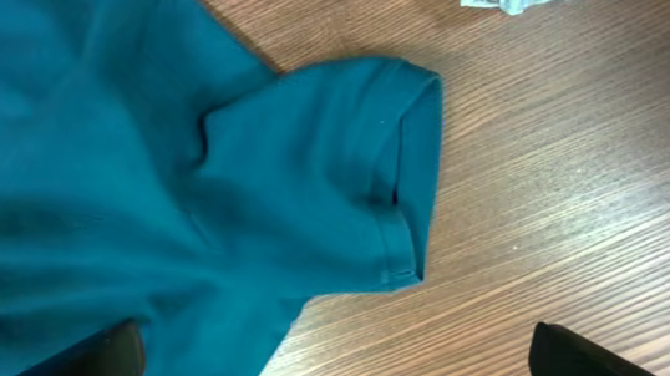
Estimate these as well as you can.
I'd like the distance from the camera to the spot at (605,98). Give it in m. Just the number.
0.256
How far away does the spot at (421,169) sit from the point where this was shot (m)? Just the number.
0.264
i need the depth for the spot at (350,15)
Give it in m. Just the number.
0.238
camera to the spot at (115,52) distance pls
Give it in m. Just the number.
0.239
